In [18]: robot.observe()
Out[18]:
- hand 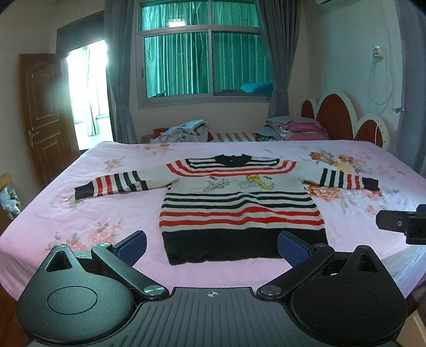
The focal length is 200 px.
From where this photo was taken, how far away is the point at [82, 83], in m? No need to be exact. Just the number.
3.0
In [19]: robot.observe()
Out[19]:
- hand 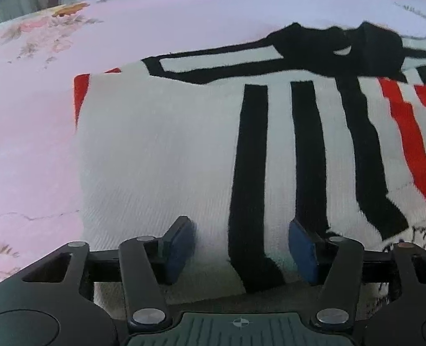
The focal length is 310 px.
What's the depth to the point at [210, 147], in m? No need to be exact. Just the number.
0.2
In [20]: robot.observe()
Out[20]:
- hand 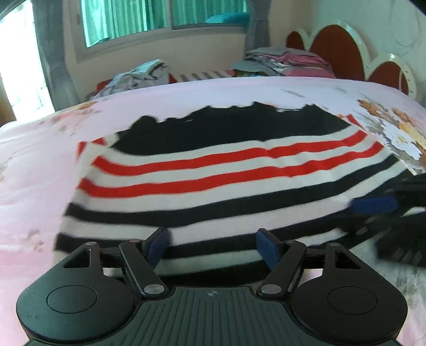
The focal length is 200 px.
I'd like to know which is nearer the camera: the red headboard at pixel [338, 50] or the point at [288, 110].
point at [288, 110]
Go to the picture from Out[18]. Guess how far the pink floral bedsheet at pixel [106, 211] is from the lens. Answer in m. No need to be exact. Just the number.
0.5
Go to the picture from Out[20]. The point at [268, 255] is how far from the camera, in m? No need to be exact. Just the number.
0.1
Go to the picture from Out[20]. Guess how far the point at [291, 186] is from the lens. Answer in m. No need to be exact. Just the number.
0.2
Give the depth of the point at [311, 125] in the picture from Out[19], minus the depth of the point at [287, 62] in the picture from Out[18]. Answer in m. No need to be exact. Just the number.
-1.7
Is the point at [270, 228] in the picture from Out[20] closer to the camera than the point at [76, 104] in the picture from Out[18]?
Yep
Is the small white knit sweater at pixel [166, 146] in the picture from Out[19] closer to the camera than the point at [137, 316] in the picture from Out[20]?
Nope
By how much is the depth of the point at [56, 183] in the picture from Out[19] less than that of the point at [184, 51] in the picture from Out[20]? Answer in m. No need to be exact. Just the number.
1.3
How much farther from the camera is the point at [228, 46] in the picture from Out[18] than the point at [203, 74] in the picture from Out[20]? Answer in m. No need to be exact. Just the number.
0.5
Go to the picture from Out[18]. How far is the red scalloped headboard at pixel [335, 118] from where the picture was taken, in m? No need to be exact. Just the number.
1.6
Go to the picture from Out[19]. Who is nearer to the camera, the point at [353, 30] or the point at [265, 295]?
point at [265, 295]
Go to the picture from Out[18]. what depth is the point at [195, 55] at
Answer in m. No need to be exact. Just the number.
2.1
